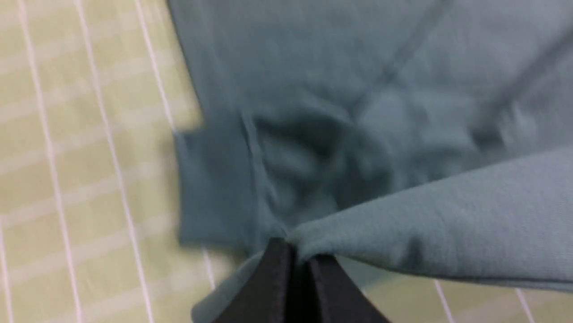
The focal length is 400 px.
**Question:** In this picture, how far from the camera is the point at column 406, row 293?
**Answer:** Around 10.5 in.

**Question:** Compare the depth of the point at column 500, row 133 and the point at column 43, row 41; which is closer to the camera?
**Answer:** The point at column 500, row 133 is closer.

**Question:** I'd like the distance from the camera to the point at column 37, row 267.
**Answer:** The camera is 11.5 in from the point at column 37, row 267.

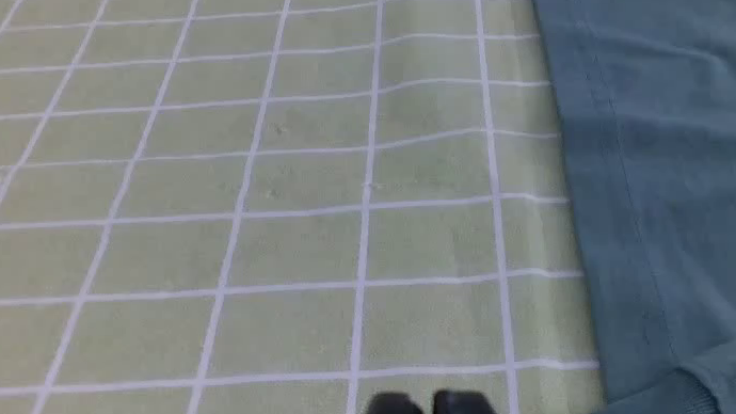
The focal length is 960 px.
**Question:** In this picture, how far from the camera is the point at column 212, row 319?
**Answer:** Around 12.4 in.

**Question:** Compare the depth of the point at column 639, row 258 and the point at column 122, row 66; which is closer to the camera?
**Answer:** The point at column 639, row 258 is closer.

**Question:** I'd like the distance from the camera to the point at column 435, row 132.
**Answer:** The camera is 15.1 in from the point at column 435, row 132.

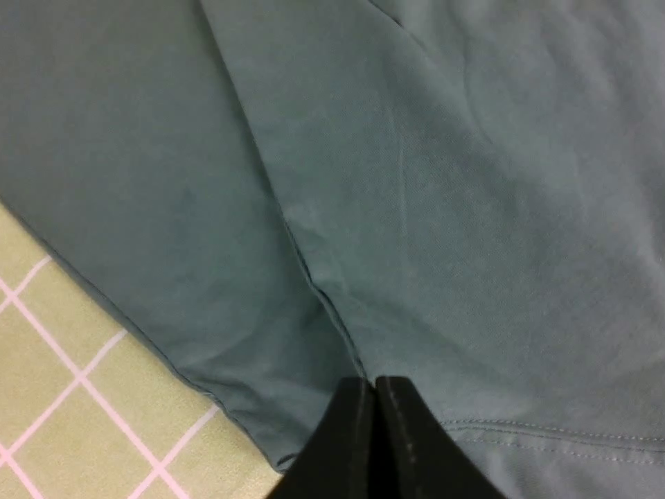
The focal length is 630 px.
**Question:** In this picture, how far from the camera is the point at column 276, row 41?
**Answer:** Around 10.9 in.

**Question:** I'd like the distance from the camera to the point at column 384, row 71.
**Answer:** The camera is 10.3 in from the point at column 384, row 71.

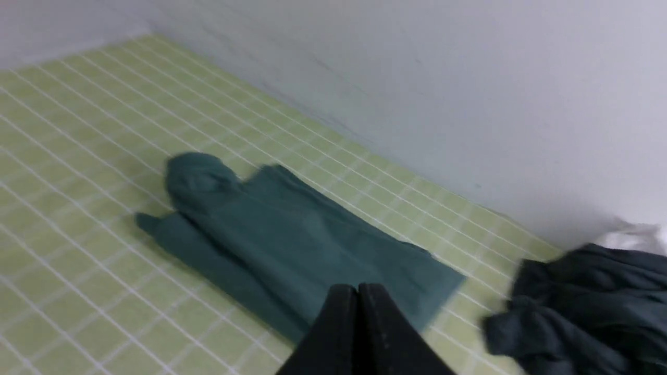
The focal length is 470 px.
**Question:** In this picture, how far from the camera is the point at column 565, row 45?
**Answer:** Around 23.0 in.

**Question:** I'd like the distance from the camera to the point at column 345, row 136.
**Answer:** The camera is 34.1 in from the point at column 345, row 136.

